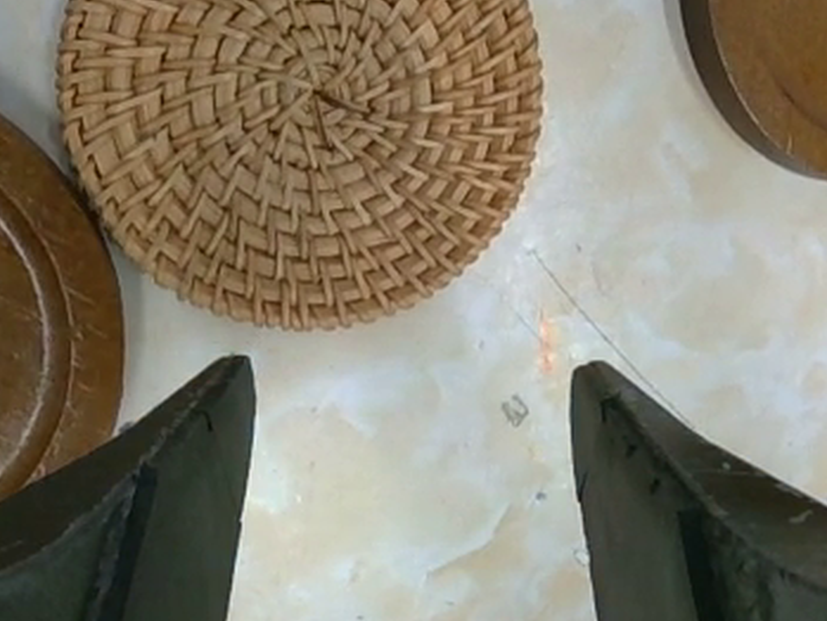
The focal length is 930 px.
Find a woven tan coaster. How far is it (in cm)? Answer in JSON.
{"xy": [304, 84], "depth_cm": 18.4}
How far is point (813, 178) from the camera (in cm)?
23.3
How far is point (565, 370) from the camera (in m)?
0.223
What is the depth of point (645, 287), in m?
0.225
